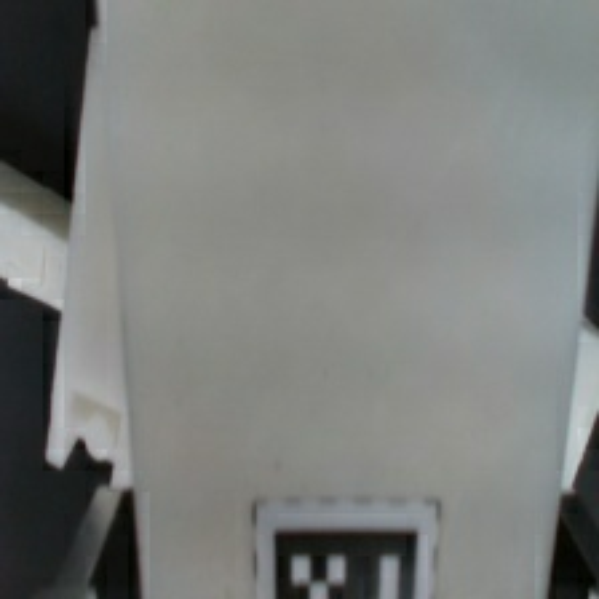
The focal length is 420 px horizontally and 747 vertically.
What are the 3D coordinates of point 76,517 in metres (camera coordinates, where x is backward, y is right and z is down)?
(-0.255, -0.137, 0.076)

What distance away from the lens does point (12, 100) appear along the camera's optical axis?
0.212m

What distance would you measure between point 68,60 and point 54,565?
17.1 centimetres

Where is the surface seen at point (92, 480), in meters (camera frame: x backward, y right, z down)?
(-0.253, -0.126, 0.062)

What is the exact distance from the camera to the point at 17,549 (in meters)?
0.258

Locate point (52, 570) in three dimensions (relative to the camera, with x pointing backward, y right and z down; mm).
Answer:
(-261, -155, 96)

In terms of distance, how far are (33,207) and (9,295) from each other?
1.80 inches

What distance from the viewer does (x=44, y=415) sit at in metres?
0.243

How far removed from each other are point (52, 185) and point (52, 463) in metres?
0.094

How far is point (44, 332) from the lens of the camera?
0.234m

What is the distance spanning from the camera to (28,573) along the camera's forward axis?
0.856ft

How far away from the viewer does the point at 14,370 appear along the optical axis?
0.237 metres

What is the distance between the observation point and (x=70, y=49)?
209mm

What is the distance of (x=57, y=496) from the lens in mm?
253

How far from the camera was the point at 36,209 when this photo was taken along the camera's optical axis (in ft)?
0.666
